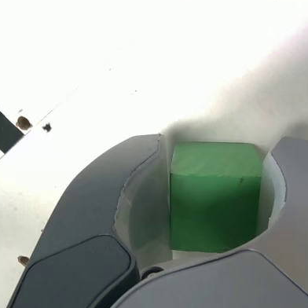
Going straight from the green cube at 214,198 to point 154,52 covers 0.08 m.
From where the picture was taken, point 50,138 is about 0.18 m away.
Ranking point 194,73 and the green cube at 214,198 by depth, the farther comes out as point 194,73.
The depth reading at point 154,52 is 0.15 m.
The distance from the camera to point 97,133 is 0.17 m.
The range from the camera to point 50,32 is 0.16 m.
